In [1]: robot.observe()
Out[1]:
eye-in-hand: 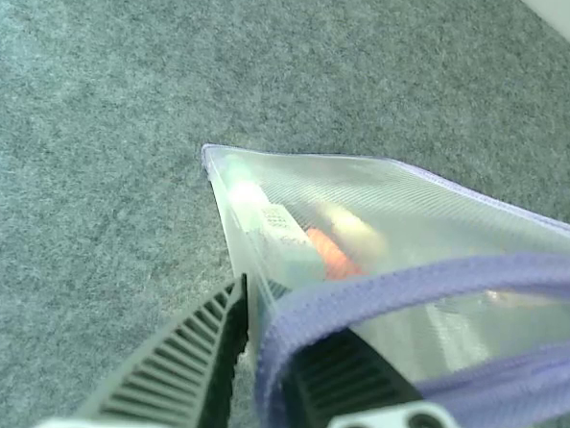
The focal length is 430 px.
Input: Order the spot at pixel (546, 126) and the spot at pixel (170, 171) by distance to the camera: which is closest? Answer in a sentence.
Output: Comparing how far the spot at pixel (546, 126) and the spot at pixel (170, 171) are from the camera, the nearer is the spot at pixel (170, 171).
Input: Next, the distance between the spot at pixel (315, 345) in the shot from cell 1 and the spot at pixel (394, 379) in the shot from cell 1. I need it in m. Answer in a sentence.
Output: The 3D distance between the spot at pixel (315, 345) in the shot from cell 1 and the spot at pixel (394, 379) in the shot from cell 1 comes to 0.021 m.
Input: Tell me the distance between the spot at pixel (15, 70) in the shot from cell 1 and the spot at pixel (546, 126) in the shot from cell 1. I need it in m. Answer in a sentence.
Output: Measured point to point, the spot at pixel (15, 70) in the shot from cell 1 and the spot at pixel (546, 126) in the shot from cell 1 are 0.401 m apart.
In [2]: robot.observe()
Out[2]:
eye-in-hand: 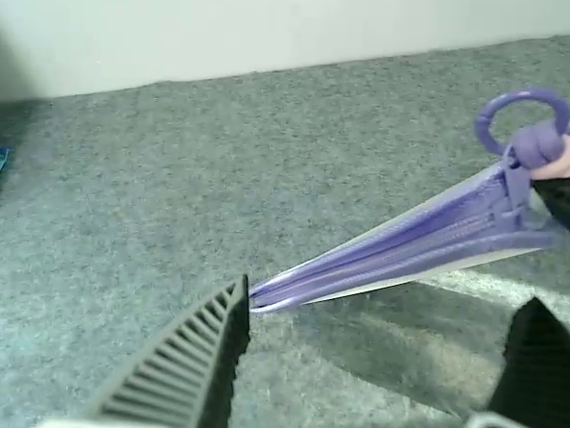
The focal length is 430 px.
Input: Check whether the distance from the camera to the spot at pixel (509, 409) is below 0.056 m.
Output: no
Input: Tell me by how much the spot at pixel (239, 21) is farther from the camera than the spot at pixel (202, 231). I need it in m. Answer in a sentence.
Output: The depth of the spot at pixel (239, 21) exceeds that of the spot at pixel (202, 231) by 0.066 m.
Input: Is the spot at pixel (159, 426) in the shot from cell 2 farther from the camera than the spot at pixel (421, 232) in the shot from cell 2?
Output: no
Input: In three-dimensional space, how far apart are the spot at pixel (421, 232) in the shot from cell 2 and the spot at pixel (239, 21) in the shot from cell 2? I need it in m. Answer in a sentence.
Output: The spot at pixel (421, 232) in the shot from cell 2 and the spot at pixel (239, 21) in the shot from cell 2 sit about 0.374 m from each other.
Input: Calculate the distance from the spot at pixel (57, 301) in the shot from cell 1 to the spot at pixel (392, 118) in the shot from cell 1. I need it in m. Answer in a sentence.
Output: In the real scene, the spot at pixel (57, 301) in the shot from cell 1 and the spot at pixel (392, 118) in the shot from cell 1 are separated by 0.258 m, point to point.
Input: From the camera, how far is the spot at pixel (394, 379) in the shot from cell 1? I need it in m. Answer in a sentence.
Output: The distance from the camera to the spot at pixel (394, 379) in the shot from cell 1 is 0.091 m.
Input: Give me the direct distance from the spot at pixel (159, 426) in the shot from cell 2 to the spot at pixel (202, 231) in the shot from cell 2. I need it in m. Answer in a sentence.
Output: From the spot at pixel (159, 426) in the shot from cell 2 to the spot at pixel (202, 231) in the shot from cell 2 it is 0.318 m.
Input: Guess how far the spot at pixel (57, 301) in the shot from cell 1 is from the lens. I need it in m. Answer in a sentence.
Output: The distance between the lens and the spot at pixel (57, 301) in the shot from cell 1 is 0.248 m.
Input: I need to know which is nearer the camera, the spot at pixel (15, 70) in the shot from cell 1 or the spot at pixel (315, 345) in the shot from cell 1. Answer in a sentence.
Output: Between the spot at pixel (315, 345) in the shot from cell 1 and the spot at pixel (15, 70) in the shot from cell 1, the nearer to the camera turns out to be the spot at pixel (315, 345) in the shot from cell 1.
